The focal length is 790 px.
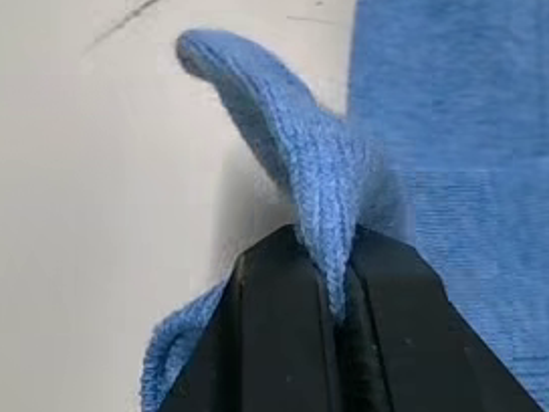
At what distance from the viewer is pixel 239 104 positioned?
111 mm

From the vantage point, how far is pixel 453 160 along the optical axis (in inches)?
6.58

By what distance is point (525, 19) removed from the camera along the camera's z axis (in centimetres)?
18.4

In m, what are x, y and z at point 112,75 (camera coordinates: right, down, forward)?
(-0.036, -0.029, 0.174)

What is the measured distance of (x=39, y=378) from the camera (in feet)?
0.47

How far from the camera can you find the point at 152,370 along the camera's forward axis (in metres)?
0.11

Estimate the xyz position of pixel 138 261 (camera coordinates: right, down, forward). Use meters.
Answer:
(-0.027, 0.011, 0.155)

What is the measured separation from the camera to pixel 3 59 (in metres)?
0.17

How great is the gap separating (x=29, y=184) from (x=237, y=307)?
99mm

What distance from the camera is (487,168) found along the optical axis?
16.6cm

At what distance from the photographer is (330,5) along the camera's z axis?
186 millimetres

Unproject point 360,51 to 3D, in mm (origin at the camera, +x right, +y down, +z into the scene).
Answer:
(19, -35, 180)

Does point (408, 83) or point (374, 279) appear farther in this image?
point (408, 83)

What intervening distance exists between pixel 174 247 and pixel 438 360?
0.310ft

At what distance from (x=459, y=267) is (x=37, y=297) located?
0.268 ft

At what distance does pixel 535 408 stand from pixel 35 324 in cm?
10.5

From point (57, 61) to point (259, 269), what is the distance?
11.3 centimetres

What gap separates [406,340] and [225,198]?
9.6 centimetres

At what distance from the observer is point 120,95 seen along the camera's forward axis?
0.17 meters

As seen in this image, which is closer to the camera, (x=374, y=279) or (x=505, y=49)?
(x=374, y=279)
